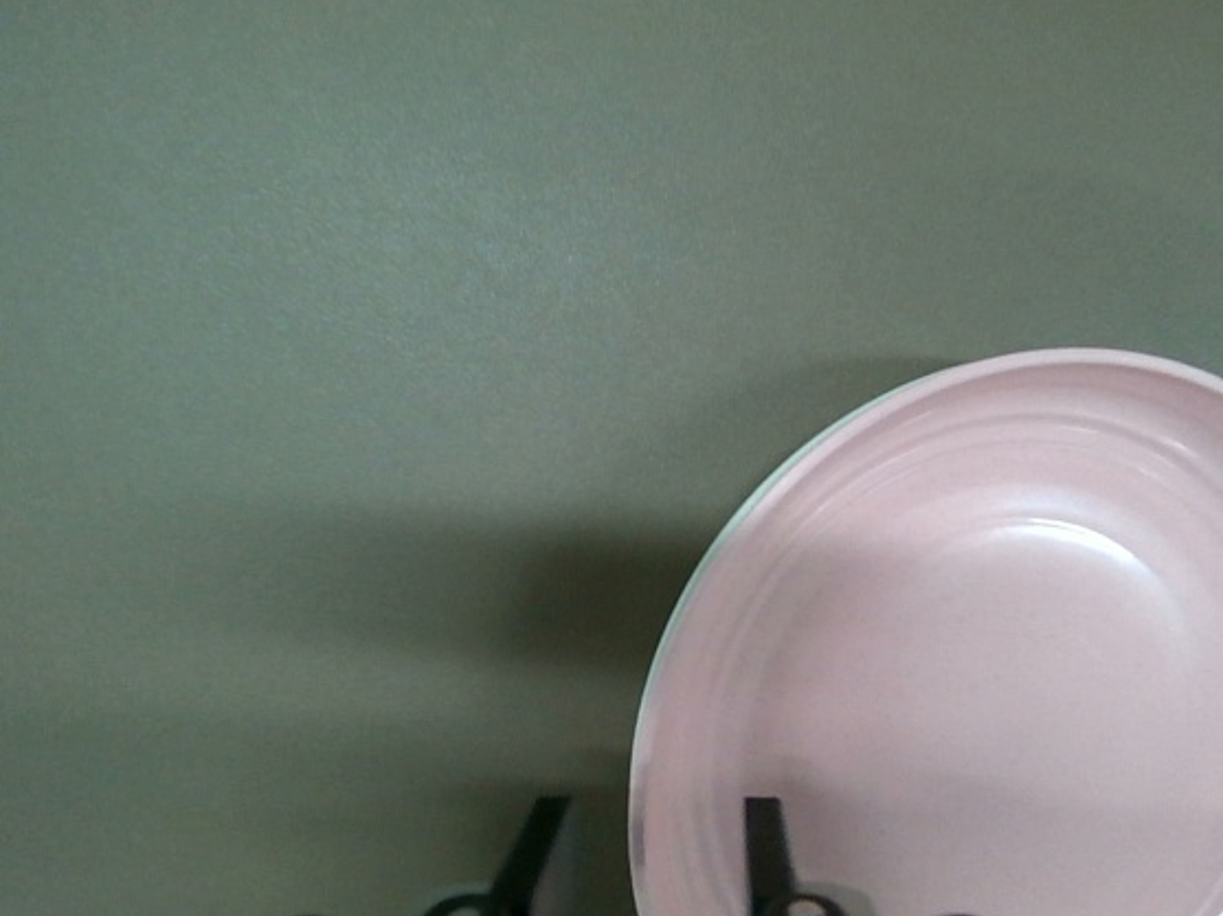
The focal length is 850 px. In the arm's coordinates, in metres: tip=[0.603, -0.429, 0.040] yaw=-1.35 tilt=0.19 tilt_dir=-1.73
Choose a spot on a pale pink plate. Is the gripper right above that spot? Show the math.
Pale pink plate: pixel (1055, 693)
Where the gripper would land: (641, 781)
Error right in the picture ≈ 0.108 m
Error up in the picture ≈ 0.007 m
Picture right, in the arm's axes = (cos(yaw), sin(yaw)) = (cos(-1.35), sin(-1.35)) = (0.219, -0.976)
Picture up, in the arm's axes = (-sin(yaw), cos(yaw)) = (0.976, 0.219)
Move = error right × picture right + error up × picture up = 0.108 × (0.219, -0.976) + 0.007 × (0.976, 0.219) = (0.030, -0.104) m
New position = tip + move = (0.603, -0.429) + (0.030, -0.104) = (0.633, -0.533) m
Distance to move = √(0.030² + (-0.104)²) = 0.108 m
Lined up (within 0.02 m)? 0.108 ≥ 0.02, so no
